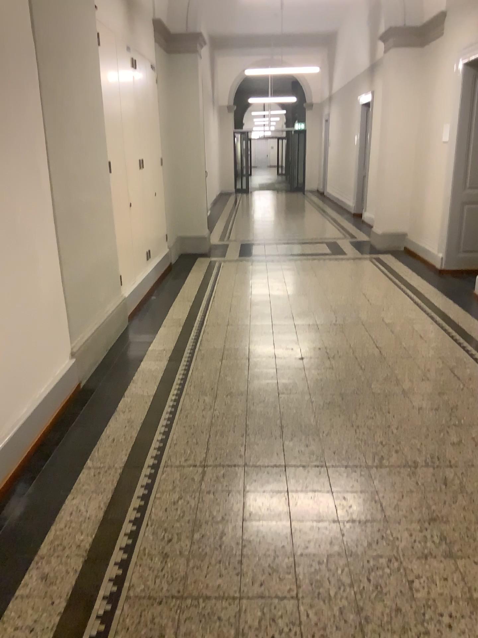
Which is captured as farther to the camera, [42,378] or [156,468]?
[42,378]

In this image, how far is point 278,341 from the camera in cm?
442

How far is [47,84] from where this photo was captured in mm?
3098

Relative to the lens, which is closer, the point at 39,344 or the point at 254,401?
the point at 39,344

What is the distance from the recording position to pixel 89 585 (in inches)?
75.8

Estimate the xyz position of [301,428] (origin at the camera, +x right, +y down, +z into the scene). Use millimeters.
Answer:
(361, 665, 3020)

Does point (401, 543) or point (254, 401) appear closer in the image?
point (401, 543)

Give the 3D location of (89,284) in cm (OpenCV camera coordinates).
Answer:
(-111, -21, 396)

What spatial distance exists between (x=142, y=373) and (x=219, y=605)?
2.19 meters

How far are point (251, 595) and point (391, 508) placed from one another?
779 millimetres

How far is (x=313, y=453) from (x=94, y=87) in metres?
3.20

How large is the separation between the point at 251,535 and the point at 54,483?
1006 mm

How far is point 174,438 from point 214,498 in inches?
24.0

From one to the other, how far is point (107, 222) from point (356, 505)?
304 centimetres

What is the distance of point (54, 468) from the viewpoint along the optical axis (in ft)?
8.70

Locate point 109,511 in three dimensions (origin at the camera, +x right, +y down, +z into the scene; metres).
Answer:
(-0.57, 0.88, 2.34)

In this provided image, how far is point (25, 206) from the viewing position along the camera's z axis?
277cm

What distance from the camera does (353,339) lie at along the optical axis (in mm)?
4422

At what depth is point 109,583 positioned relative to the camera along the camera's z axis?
193cm

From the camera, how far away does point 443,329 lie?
4.64 meters

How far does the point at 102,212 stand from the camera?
4.23 m

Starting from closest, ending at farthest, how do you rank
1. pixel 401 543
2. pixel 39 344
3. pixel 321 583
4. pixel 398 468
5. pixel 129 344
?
pixel 321 583
pixel 401 543
pixel 398 468
pixel 39 344
pixel 129 344

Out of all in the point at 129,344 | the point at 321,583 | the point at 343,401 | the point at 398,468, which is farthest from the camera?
the point at 129,344
